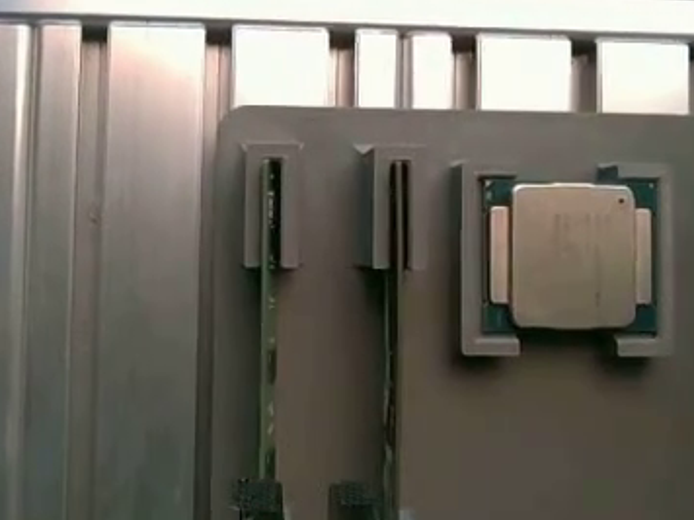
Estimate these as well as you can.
lens-to-pixel 351,347 distance (cm)	24.1
sensor-to-pixel 320,261 distance (cm)	24.0
pixel 554,448 camera depth (cm)	25.0
